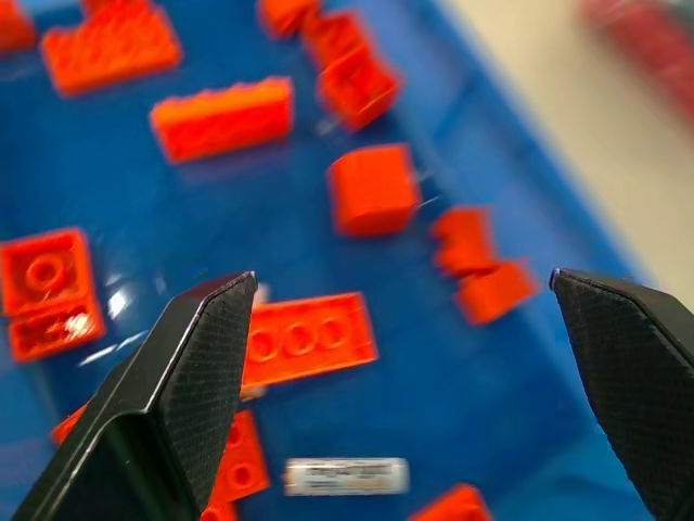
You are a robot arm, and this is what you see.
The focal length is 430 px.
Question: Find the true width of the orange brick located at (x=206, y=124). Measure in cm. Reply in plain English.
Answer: roughly 2.9 cm

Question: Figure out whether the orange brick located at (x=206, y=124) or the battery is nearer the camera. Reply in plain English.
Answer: The battery is closer.

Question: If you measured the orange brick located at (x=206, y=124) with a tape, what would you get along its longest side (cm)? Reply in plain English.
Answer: About 6.6 cm.

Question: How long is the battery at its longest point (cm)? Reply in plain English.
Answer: About 5.0 cm, I think.

